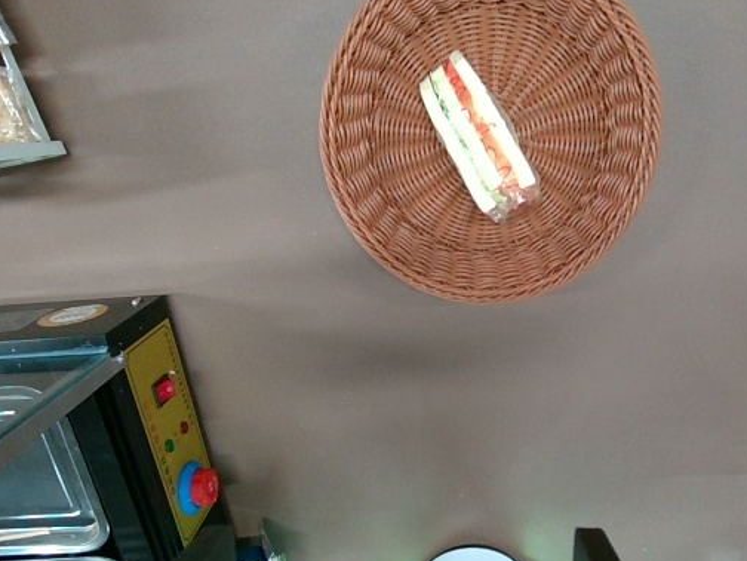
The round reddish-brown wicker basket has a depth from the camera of 21.9 in.
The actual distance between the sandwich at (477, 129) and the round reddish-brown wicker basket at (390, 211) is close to 5.2 in.
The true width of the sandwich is 2.1 in.
